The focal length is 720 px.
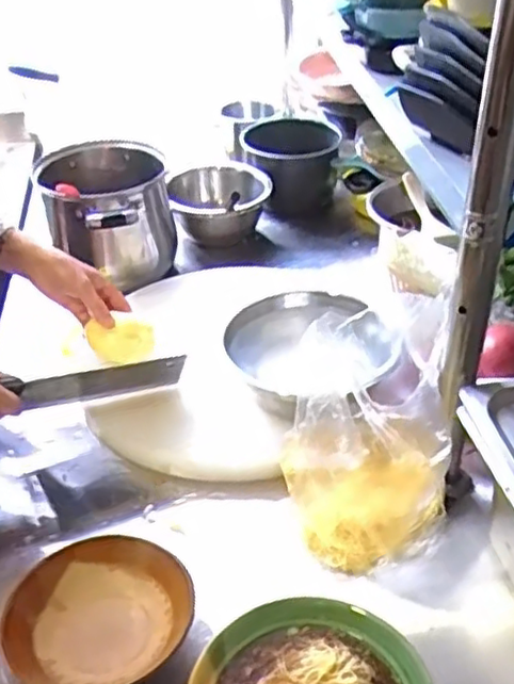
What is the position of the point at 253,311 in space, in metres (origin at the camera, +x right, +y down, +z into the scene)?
(-0.005, -0.037, 0.920)

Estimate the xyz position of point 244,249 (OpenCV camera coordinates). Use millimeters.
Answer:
(-22, -159, 1285)

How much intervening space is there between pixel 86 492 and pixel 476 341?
1.520 ft

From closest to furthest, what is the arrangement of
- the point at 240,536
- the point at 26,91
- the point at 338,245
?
1. the point at 240,536
2. the point at 338,245
3. the point at 26,91

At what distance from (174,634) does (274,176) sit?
87.1cm

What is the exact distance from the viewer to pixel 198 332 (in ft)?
3.579

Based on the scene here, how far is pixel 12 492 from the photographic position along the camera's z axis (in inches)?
32.62

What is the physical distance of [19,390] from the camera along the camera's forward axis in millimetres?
753

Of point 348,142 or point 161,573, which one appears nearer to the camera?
point 161,573

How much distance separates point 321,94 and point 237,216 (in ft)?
1.548

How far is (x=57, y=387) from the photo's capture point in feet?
2.565

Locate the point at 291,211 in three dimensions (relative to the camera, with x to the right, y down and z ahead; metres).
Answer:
(0.064, -0.237, 1.353)

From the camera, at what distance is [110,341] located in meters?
0.918

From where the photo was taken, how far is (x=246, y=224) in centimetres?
120.2

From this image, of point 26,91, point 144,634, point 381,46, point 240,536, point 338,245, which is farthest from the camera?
point 26,91

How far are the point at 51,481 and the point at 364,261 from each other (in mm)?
656

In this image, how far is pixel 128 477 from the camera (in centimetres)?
83.3

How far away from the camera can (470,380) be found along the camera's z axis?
2.305 ft

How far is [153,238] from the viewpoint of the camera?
1088 millimetres

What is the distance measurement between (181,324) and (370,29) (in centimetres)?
46.6

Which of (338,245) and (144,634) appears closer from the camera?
(144,634)

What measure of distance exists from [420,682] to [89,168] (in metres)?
0.956
